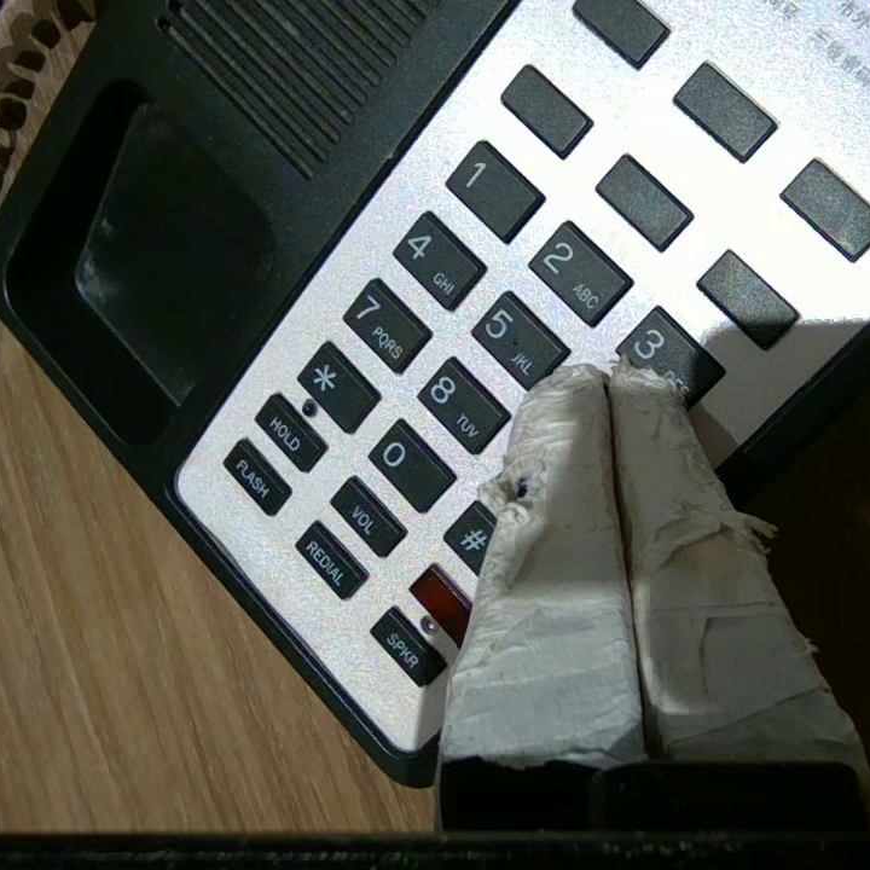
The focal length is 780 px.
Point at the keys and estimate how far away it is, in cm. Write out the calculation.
Position in the image: (485, 326)
Edges: (489, 311), (550, 372)
Apparent span = √((550 − 489)² + (372 − 311)²) = 86 px
Real span ≈ 1.5 cm
Depth = focal length × real span / apparent span = 780 × 1.5 / 86 = 13.6 cm
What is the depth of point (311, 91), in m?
0.139
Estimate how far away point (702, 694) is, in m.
0.075
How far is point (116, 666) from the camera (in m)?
0.210
